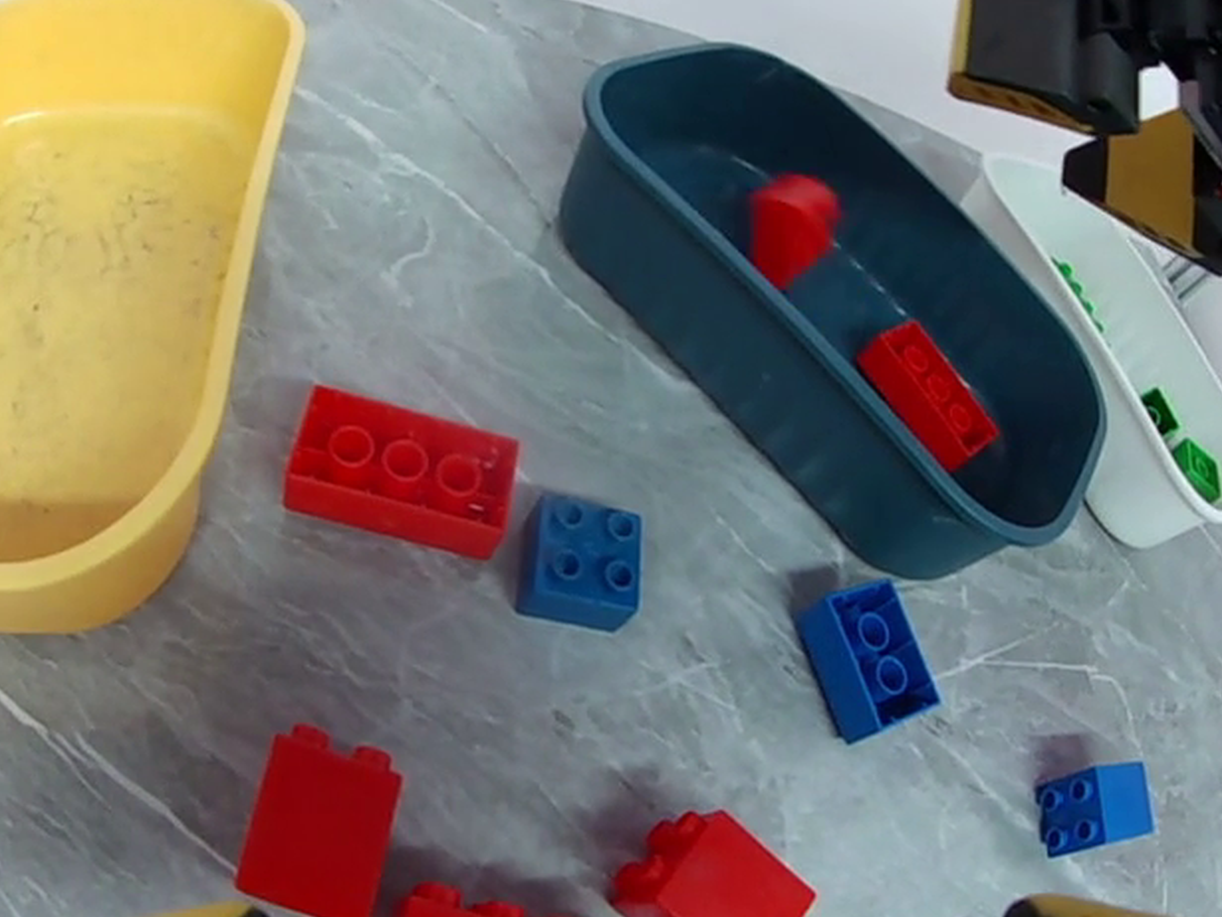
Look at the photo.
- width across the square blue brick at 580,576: 3.4 cm
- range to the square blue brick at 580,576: 23.4 cm
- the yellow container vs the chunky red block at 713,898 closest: The chunky red block
